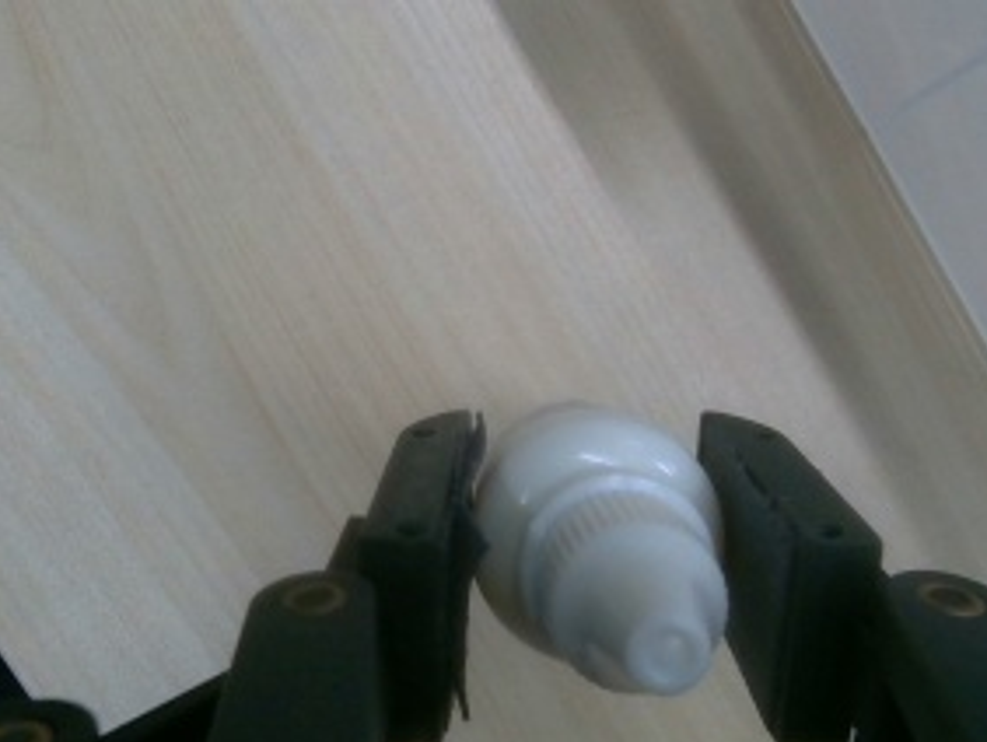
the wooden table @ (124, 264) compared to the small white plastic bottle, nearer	the small white plastic bottle
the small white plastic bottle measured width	2.6 centimetres
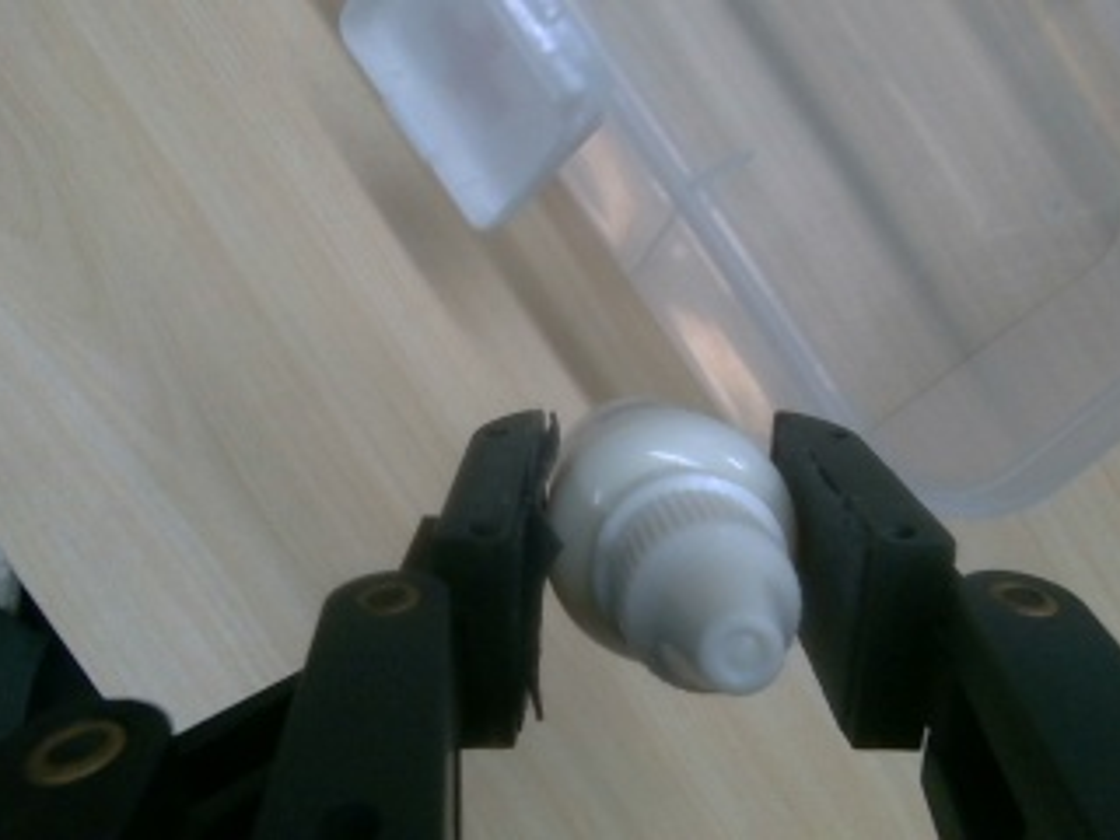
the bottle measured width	2.6 centimetres
